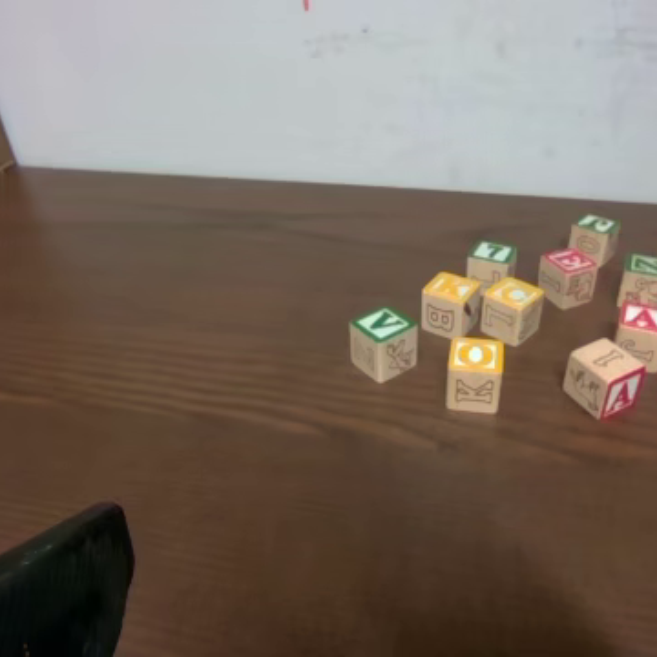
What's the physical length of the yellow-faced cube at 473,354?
Around 40 mm, longest side.

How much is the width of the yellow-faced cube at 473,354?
Approximately 29 mm.

